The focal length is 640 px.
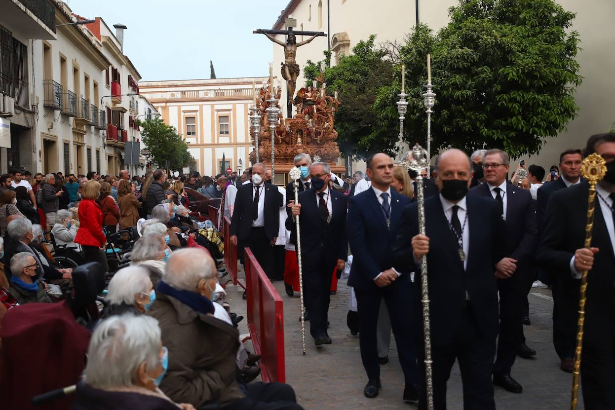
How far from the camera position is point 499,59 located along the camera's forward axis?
17.7 m

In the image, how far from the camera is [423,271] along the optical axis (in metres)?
3.80

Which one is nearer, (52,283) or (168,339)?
(168,339)

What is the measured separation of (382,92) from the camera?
20875 mm

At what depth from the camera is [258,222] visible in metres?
9.33

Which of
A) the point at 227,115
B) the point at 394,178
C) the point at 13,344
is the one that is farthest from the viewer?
the point at 227,115

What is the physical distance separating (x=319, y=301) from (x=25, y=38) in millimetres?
20517

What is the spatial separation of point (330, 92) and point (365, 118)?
3.53 meters

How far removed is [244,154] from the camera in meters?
77.6

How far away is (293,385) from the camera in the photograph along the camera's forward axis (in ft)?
18.9

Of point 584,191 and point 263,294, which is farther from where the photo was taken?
point 263,294

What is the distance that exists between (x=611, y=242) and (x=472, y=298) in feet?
2.87

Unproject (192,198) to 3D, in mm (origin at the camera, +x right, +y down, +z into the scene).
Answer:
(-3988, -239, 21969)

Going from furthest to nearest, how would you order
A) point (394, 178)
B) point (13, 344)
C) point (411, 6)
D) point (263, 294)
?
point (411, 6) > point (394, 178) > point (263, 294) > point (13, 344)

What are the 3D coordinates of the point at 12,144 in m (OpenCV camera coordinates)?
(-10.66, -2.17, 22.81)

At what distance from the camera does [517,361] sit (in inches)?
249

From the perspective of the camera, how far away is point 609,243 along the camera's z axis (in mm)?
3769

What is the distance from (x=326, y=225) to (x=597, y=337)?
373 cm

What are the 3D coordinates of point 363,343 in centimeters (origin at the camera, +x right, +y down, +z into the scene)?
(47, 116, 534)

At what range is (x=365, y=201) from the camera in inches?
219

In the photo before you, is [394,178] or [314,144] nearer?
[394,178]

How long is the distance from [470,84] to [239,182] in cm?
870

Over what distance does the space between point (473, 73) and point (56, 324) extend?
16.6 metres
